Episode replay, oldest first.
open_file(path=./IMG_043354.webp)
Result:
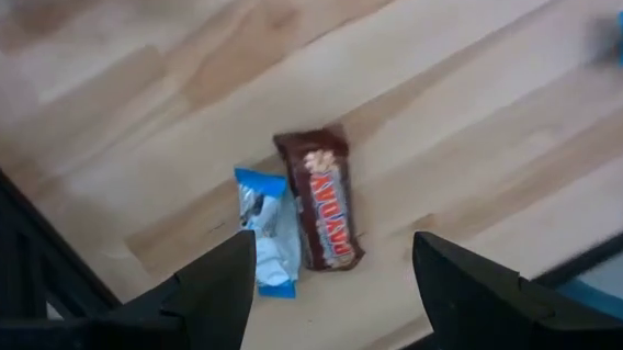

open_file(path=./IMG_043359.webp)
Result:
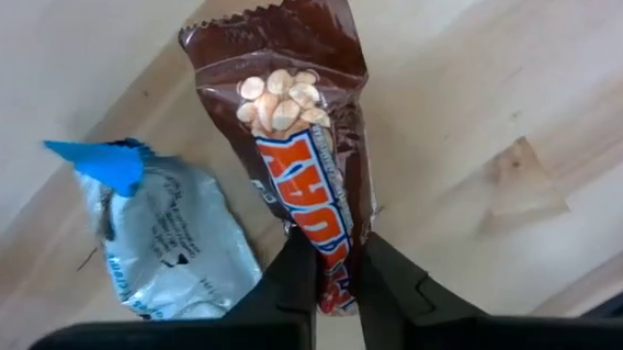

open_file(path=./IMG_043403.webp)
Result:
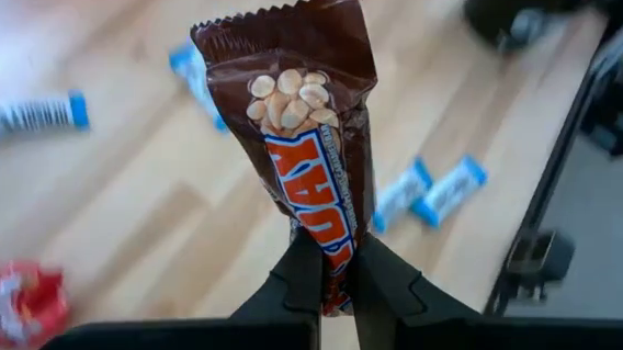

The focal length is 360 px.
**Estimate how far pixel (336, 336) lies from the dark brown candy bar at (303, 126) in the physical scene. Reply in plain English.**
A string stretched from the dark brown candy bar at (303, 126) to pixel (336, 336) would measure 28.8 centimetres.

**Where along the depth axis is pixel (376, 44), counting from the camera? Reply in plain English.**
Pixel (376, 44) is at a depth of 43.8 centimetres.

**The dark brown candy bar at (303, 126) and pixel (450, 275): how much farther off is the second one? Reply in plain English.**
Along the optical axis, pixel (450, 275) lies beyond the dark brown candy bar at (303, 126) by 28.1 centimetres.

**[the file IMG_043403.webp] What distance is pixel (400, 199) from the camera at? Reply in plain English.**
The z-distance from the camera to pixel (400, 199) is 36.3 centimetres.

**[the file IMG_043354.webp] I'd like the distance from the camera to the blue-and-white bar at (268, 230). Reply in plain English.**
The blue-and-white bar at (268, 230) lies at roughly 21.4 centimetres from the camera.

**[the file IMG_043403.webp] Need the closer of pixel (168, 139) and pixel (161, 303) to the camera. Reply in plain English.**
Of pixel (168, 139) and pixel (161, 303), nearest the camera position is pixel (161, 303).

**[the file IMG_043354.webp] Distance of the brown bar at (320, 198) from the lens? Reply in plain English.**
Looking through the camera, the brown bar at (320, 198) is about 21.2 centimetres away.

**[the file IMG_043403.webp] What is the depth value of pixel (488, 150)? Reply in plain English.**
In camera coordinates, pixel (488, 150) has a depth of 41.8 centimetres.

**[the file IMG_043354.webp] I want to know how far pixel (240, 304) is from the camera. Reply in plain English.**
From where the picture was taken, pixel (240, 304) is about 8.6 centimetres away.

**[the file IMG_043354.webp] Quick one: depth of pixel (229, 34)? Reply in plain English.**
From where the picture was taken, pixel (229, 34) is about 19.5 centimetres away.

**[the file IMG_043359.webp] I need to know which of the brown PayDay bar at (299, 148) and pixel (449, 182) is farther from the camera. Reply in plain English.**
Checking the brown PayDay bar at (299, 148) against pixel (449, 182), the farther from the camera turns out to be pixel (449, 182).

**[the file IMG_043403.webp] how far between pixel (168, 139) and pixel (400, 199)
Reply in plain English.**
Going straight from pixel (168, 139) to pixel (400, 199) covers 23.9 centimetres.

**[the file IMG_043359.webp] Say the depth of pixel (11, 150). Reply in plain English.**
In camera coordinates, pixel (11, 150) has a depth of 9.5 centimetres.

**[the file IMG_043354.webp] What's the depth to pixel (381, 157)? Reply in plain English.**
The range from the camera to pixel (381, 157) is 22.9 centimetres.

